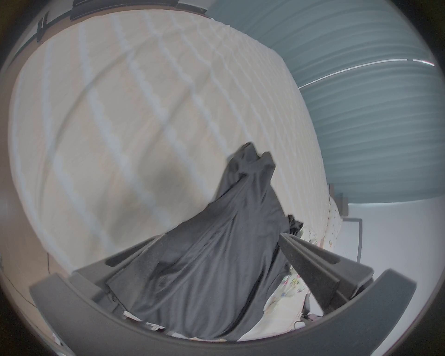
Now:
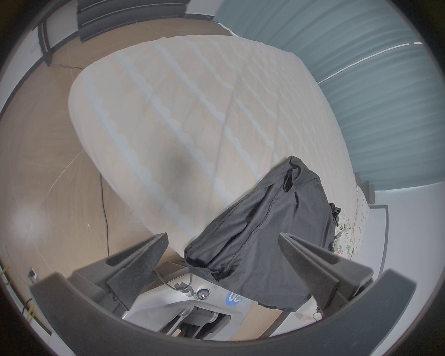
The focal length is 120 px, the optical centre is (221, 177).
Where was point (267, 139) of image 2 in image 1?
[156, 107]
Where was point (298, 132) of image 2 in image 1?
[238, 111]
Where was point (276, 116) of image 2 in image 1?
[194, 82]
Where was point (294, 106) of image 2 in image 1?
[242, 83]
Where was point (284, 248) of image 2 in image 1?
on the gripper
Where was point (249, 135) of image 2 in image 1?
[122, 99]
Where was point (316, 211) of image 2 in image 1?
[258, 228]
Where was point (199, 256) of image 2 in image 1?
moved
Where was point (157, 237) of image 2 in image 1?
on the gripper
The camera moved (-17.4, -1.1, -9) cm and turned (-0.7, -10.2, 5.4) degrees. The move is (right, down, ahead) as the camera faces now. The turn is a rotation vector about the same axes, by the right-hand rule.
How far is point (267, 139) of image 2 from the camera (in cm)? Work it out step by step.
Same point in image 1: (156, 107)
Lens distortion: too large to triangulate
Estimated depth ≈ 24.5 cm
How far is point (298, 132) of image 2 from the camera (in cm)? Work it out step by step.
Same point in image 1: (238, 111)
Lens distortion: too large to triangulate
Estimated depth ≈ 32.1 cm
